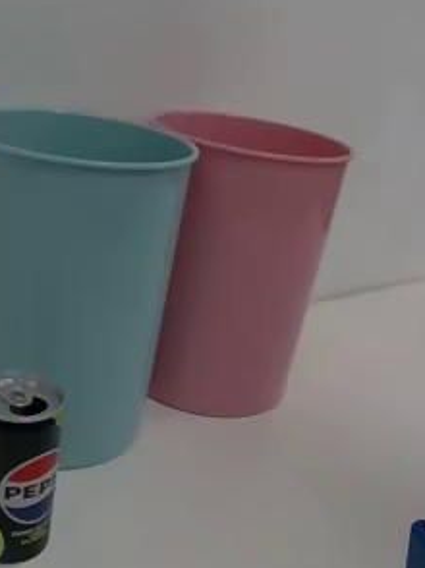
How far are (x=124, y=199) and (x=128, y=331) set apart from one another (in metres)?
0.094

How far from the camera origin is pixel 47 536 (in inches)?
17.23

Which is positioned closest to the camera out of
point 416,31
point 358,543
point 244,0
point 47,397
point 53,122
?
point 47,397

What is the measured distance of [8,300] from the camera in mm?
475

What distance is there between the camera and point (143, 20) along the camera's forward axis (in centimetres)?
60.7

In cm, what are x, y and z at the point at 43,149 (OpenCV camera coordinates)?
(-12.7, -10.0, 56.6)

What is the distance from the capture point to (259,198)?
0.561m

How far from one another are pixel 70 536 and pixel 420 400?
1.282 feet

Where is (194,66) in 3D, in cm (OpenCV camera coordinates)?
(-1.7, -18.3, 65.6)

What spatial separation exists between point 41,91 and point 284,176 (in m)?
0.192

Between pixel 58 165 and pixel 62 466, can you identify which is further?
pixel 62 466

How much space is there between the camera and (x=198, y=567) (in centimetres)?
44.8

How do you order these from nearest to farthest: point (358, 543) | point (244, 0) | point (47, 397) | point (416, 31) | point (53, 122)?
point (47, 397), point (358, 543), point (53, 122), point (244, 0), point (416, 31)

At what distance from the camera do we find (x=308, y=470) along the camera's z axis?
57.6cm

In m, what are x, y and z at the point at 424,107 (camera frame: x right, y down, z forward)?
(0.233, -0.195, 0.889)

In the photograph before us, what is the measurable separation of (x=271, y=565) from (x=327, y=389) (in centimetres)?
27.6

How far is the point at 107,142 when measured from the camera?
572mm

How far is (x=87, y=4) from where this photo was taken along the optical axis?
56.9cm

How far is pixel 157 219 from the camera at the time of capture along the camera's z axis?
0.484 m

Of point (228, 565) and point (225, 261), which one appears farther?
point (225, 261)

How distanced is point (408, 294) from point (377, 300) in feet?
0.190

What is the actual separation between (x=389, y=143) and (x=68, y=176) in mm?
520

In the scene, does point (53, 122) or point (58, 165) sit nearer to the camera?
point (58, 165)
